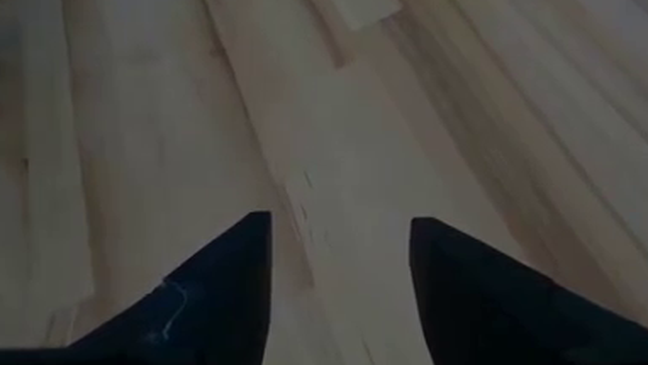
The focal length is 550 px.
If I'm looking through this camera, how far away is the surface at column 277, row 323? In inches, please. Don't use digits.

Thirteen inches

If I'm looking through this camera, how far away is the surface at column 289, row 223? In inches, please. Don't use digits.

Fourteen inches

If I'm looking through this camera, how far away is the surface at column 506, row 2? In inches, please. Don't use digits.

Fifteen inches

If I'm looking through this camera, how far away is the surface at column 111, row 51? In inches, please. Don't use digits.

Eighteen inches

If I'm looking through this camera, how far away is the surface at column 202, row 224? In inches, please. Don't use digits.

Fourteen inches

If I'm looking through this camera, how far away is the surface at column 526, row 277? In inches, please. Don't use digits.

Three inches

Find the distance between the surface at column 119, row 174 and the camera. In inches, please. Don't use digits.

Sixteen inches

